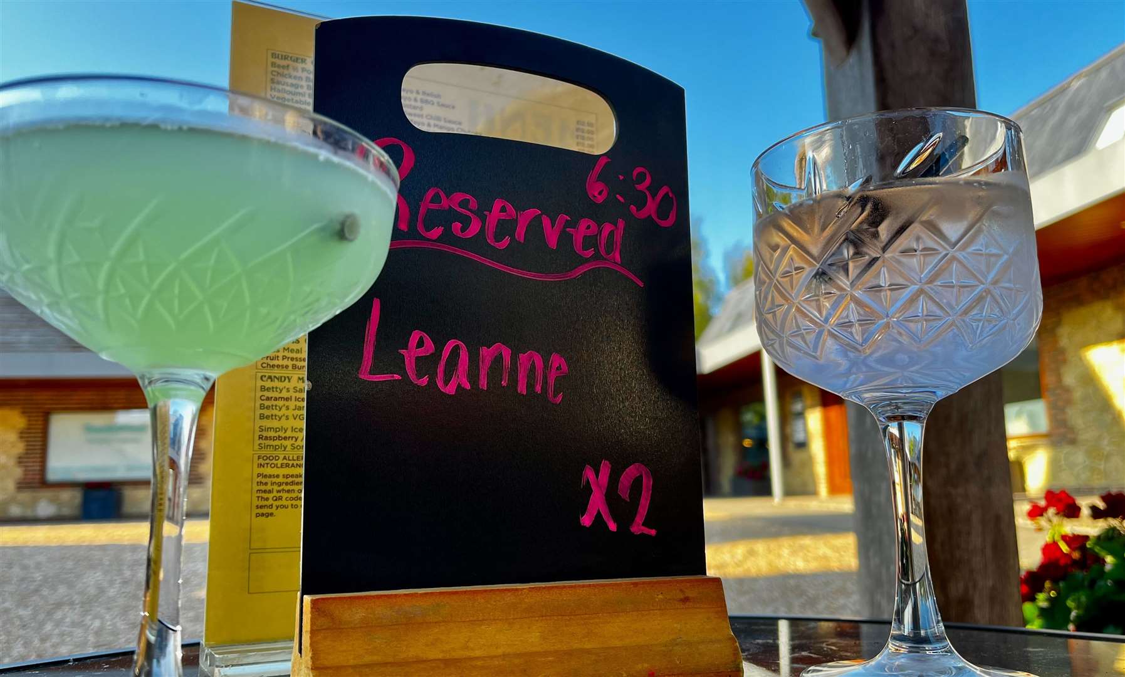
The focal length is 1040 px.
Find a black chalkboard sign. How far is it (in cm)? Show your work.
Pixel: (513, 314)
Opposite edges: (499, 579), (518, 31)
Size in pixels = √((518 − 499)² + (579 − 31)²) = 548 px
Actual size ≈ 20.0 cm
Distance from the camera = focal length × actual size ÷ size in pixels = 1040 × 20.0 ÷ 548 = 38.0 cm
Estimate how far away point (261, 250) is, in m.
0.294
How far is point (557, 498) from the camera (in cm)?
37.7
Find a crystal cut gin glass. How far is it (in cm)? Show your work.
Pixel: (897, 298)
Opposite edges: (892, 114), (910, 671)
Size in pixels = √((910 − 892)² + (671 − 114)²) = 557 px
Actual size ≈ 20.1 cm
Distance from the camera = focal length × actual size ÷ size in pixels = 1040 × 20.1 ÷ 557 = 37.5 cm
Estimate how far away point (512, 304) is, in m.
0.381
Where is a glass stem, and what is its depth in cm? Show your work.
Pixel: (909, 530)
Opposite edges: (900, 404), (918, 649)
Size in pixels = √((918 − 900)² + (649 − 404)²) = 246 px
Actual size ≈ 8.8 cm
Distance from the camera = focal length × actual size ÷ size in pixels = 1040 × 8.8 ÷ 246 = 37.2 cm
